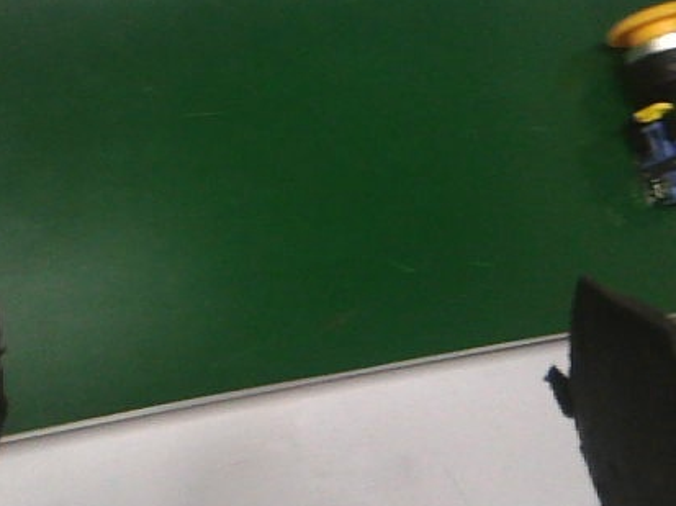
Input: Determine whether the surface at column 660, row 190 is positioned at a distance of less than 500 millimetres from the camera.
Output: yes
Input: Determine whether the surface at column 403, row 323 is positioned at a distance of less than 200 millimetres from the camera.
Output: no
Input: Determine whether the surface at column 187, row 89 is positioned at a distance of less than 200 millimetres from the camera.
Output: no
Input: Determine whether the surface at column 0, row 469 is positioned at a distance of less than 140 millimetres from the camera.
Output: no
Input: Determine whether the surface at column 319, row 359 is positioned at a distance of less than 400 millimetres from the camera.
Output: yes
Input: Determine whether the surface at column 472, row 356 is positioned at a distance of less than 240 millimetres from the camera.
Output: no
